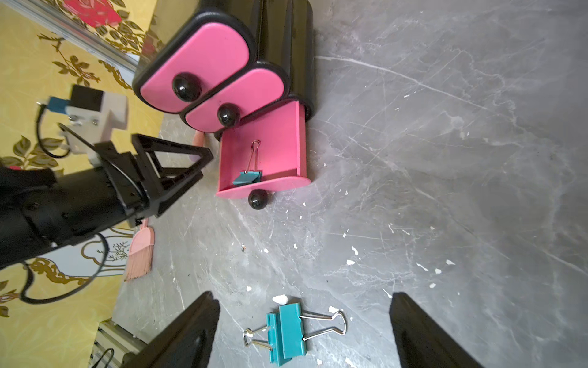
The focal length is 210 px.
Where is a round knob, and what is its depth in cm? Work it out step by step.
Pixel: (186, 83)
Edge pixels: (173, 90), (199, 84)
Size in the image = √((199 - 173)² + (90 - 84)²) = 27 px
Physical size ≈ 3.0 cm
Distance = focal length × physical size / size in the image = 210 × 3.0 / 27 = 23.3 cm
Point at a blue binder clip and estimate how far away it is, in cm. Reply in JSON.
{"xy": [286, 339], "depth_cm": 24.5}
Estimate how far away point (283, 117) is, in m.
0.345
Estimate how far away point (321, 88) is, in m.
0.338
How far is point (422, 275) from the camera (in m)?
0.202
